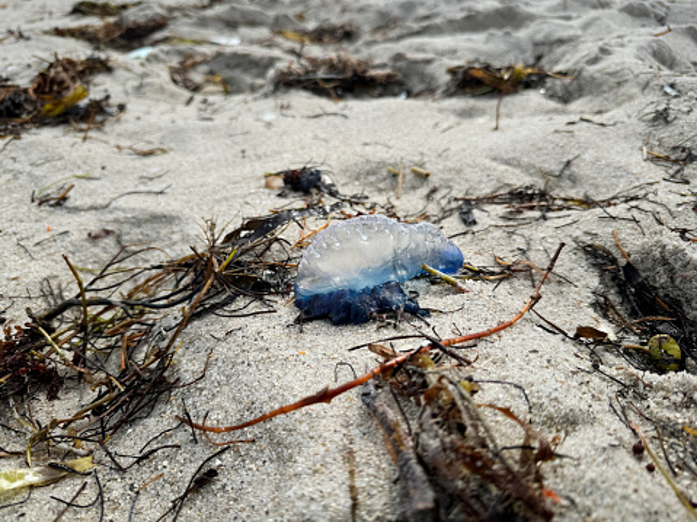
Question: In this picture, how far from the camera is the portuguese man o' war near (368, 266), in m? Return JSON.
Answer: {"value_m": 0.353}

Question: In this picture, how far from the camera is the piece of dried kelp near (341, 77), in m? Return JSON.
Answer: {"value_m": 0.740}

Question: In this picture, how far from the camera is the surface at (496, 359), in m? Return JSON.
Answer: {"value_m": 0.303}

Question: In this picture, how far from the camera is the beach debris near (381, 368), in m? Return JSON.
Answer: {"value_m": 0.285}

Question: In this picture, how far from the camera is the surface at (26, 256), in m? Return JSON.
Answer: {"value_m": 0.431}

Question: In this picture, how far from the camera is the surface at (283, 275), in m? Return JSON.
Answer: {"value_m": 0.387}

Question: Estimate, in the real 3D scene, the distance from the portuguese man o' war near (368, 266) to the beach debris near (381, 368). Answer in m. Return JSON.
Answer: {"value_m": 0.085}

